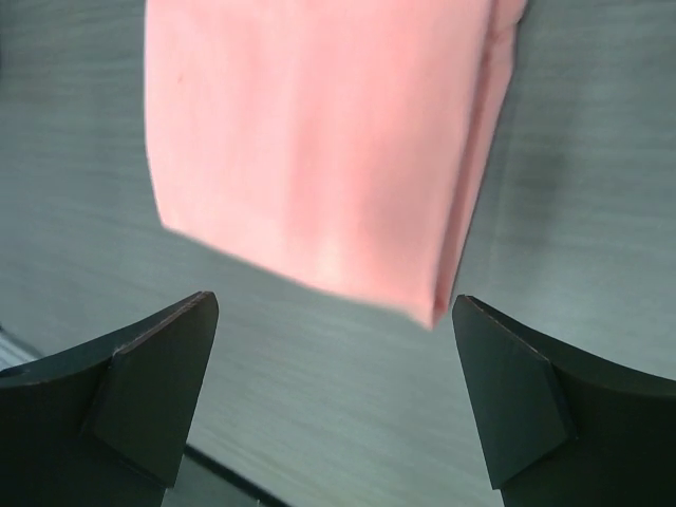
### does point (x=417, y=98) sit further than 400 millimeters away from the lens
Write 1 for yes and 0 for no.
0

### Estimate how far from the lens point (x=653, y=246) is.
about 19.5 centimeters

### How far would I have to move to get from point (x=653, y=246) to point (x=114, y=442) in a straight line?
about 22.9 centimeters

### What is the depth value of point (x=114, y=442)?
about 8.4 centimeters

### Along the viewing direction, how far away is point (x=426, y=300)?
about 23.7 centimeters

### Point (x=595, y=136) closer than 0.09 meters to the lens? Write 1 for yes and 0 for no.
0

